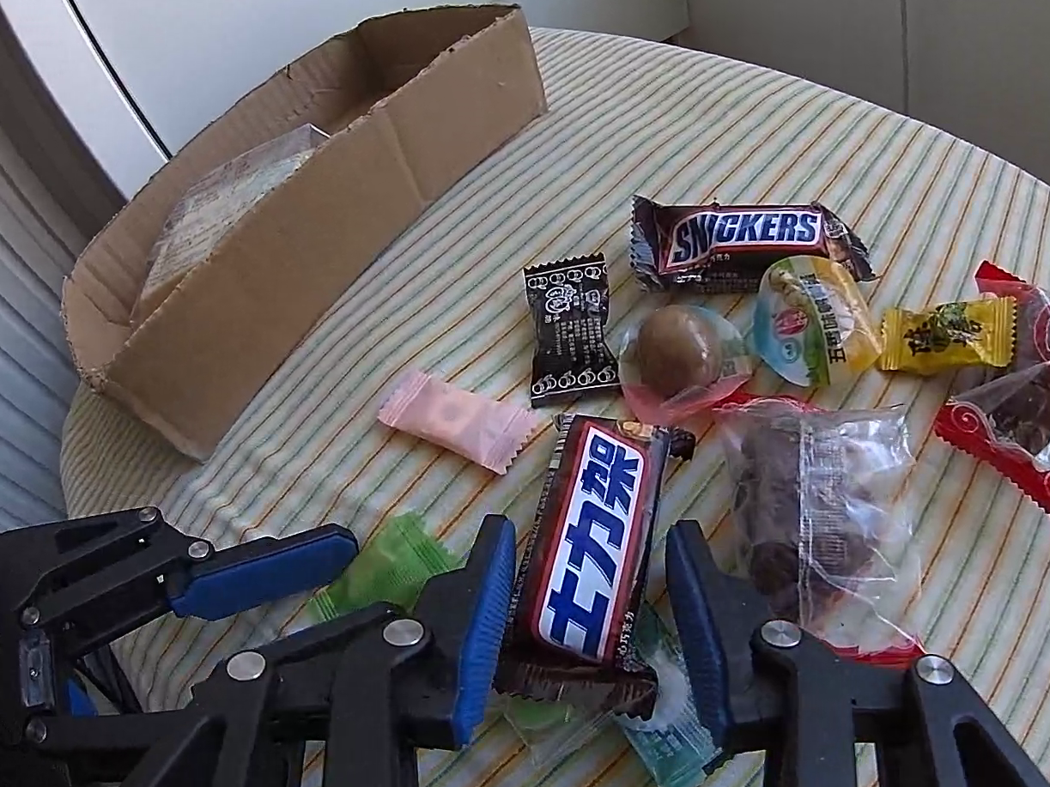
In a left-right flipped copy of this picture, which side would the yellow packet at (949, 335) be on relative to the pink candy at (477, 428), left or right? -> left
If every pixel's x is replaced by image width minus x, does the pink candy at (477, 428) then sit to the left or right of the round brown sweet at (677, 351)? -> right
